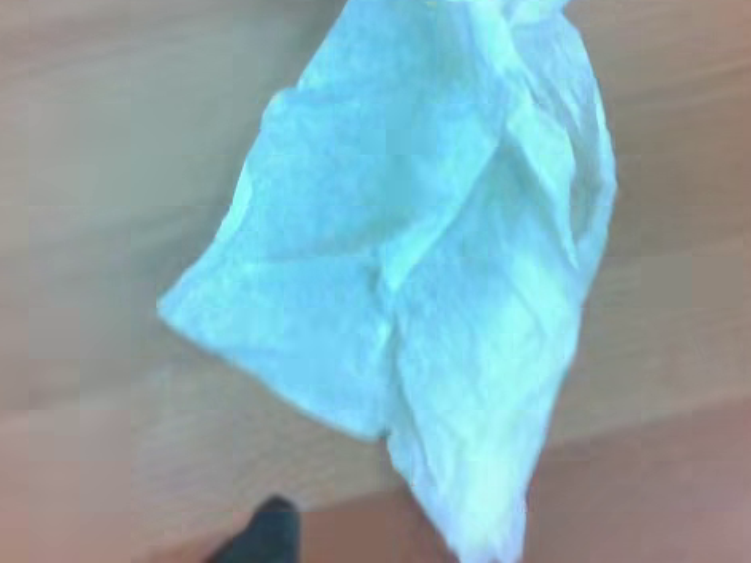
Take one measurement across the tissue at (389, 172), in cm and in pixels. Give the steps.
Physical size: about 9.5 cm
Edge pixels: (250, 151), (612, 207)
Size in the image = sqrt((612 - 250)^2 + (207 - 151)^2) = 366 px
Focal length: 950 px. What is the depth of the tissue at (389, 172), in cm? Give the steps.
Distance = focal length * physical size / size in the image = 950 * 9.5 / 366 = 24.7 cm
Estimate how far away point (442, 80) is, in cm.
24.8
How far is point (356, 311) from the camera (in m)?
0.244
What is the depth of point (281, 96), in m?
0.251
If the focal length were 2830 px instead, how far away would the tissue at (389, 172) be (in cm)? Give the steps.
Distance = focal length * physical size / size in the image = 2830 * 9.5 / 366 = 73.5 cm
